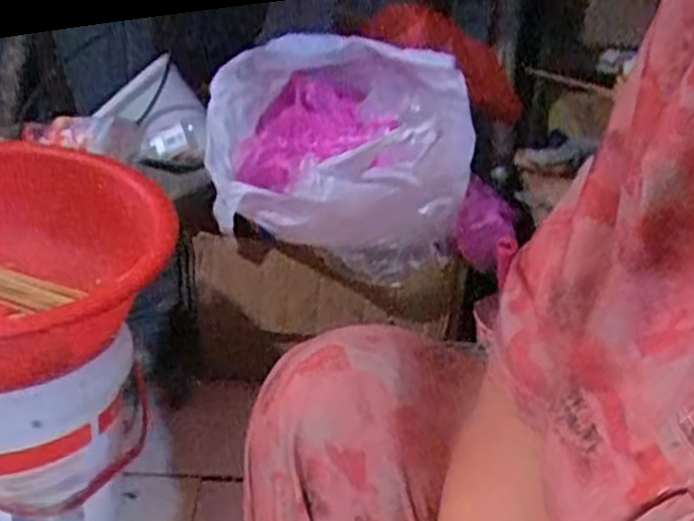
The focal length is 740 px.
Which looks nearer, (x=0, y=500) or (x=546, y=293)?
(x=546, y=293)

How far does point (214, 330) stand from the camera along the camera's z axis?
1115mm

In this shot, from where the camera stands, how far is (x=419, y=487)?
0.327 metres

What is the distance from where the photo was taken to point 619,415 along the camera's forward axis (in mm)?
206

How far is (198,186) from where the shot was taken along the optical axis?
1142mm

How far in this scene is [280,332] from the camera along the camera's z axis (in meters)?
1.143

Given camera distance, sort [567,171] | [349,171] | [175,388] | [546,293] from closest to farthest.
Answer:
1. [546,293]
2. [349,171]
3. [175,388]
4. [567,171]

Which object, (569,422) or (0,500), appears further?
(0,500)

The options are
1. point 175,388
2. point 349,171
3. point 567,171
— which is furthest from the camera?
point 567,171

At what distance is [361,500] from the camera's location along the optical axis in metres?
0.328

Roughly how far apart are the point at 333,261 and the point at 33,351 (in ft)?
1.676

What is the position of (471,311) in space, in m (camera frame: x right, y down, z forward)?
(0.188, 0.077, 1.116)

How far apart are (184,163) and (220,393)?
14.04 inches

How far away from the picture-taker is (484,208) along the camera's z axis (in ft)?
3.477

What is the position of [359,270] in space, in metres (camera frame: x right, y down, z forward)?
(0.018, 0.014, 1.060)

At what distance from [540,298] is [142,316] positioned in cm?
89.3

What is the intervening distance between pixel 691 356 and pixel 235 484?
0.835 m

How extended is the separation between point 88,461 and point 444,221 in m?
0.553

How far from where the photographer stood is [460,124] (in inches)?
40.38

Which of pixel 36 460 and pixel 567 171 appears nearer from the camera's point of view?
pixel 36 460

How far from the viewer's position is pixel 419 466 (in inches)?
12.96

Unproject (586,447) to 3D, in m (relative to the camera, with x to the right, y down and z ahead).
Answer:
(0.069, 0.053, 0.211)
